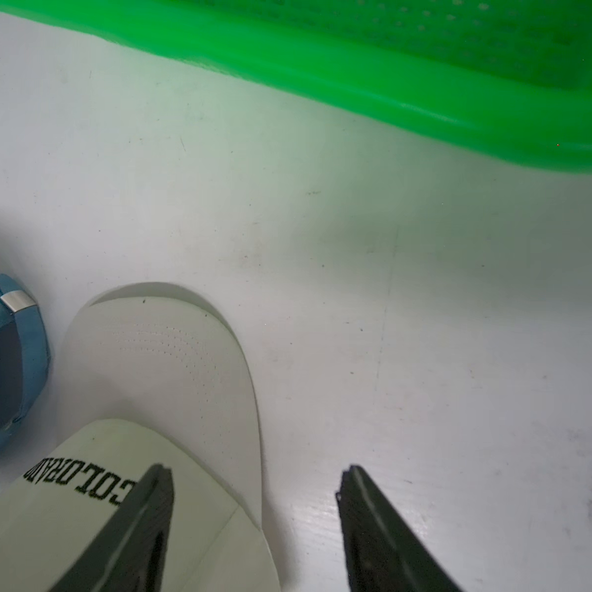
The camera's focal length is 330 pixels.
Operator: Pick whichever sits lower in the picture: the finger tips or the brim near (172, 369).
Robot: The finger tips
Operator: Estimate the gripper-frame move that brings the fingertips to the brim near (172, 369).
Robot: Left by 5.4 cm, down by 5.7 cm, forward by 12.0 cm
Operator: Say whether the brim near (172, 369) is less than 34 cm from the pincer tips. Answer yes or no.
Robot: Yes
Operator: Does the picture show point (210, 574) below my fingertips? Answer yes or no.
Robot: Yes
